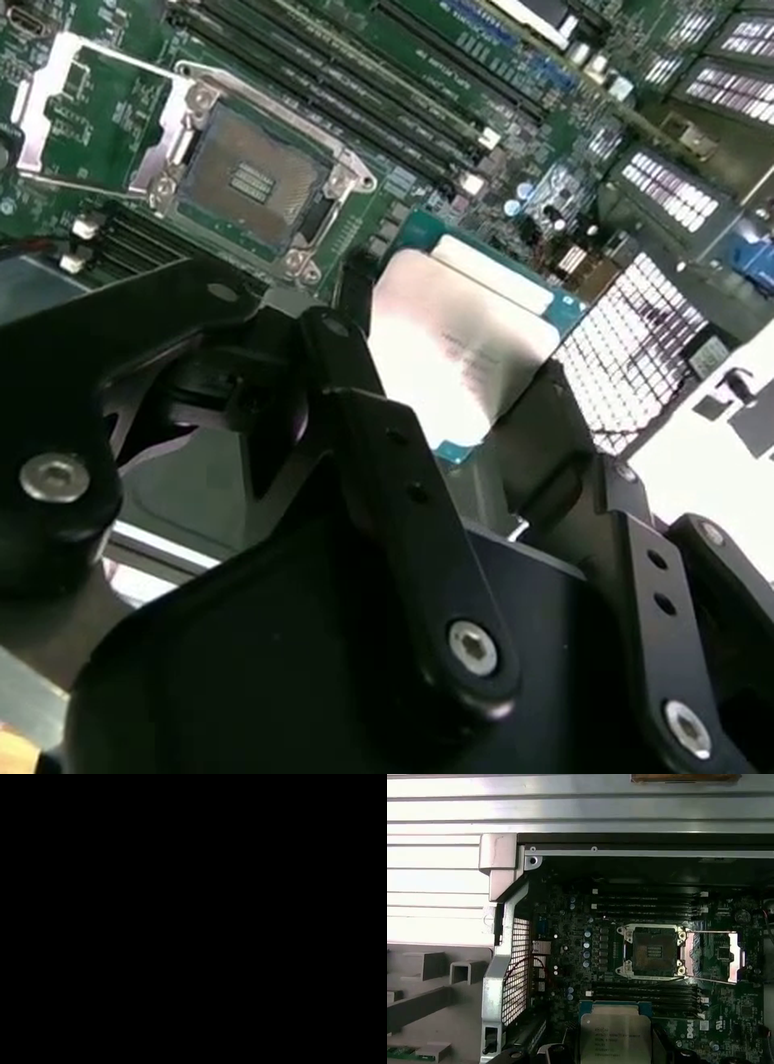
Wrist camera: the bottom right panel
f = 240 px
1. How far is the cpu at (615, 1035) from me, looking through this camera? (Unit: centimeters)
13.5 cm
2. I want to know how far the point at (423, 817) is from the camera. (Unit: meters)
0.385 m
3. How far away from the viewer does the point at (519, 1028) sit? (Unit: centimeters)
25.9 cm
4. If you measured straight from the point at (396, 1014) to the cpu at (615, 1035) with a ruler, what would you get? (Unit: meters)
0.260 m
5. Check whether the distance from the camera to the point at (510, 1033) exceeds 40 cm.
Nope
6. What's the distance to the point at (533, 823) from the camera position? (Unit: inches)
14.5 in
